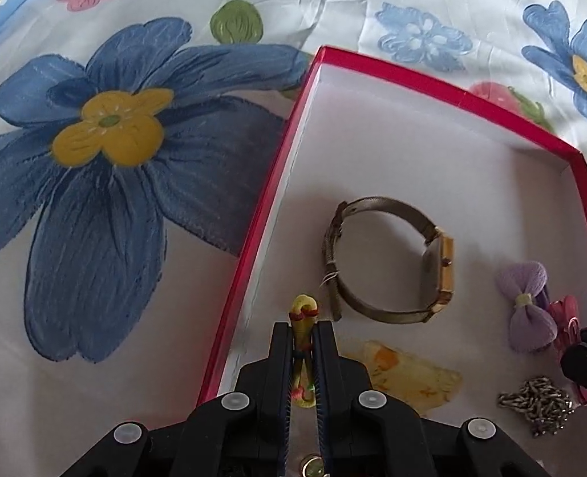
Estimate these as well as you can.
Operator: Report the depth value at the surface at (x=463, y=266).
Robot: 6.6 in
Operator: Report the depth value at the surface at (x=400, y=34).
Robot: 12.0 in
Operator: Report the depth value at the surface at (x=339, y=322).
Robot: 5.7 in
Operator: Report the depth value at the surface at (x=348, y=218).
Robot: 6.7 in
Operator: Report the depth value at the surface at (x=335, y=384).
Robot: 3.3 in
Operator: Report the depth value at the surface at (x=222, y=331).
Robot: 4.4 in
